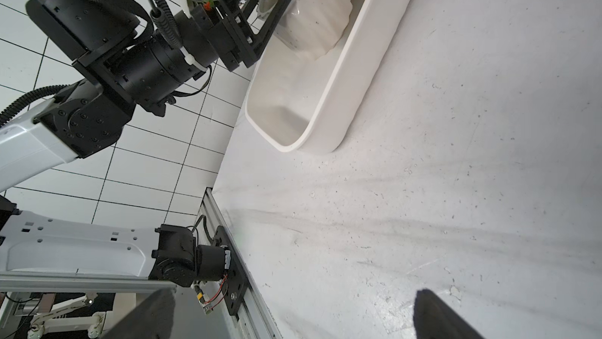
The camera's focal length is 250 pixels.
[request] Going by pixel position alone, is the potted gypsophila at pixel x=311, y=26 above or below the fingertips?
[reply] above
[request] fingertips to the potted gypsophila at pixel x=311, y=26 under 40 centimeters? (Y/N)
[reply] Y
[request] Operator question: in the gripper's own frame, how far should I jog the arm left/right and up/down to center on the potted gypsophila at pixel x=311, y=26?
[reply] right by 1.9 centimeters and up by 8.3 centimeters
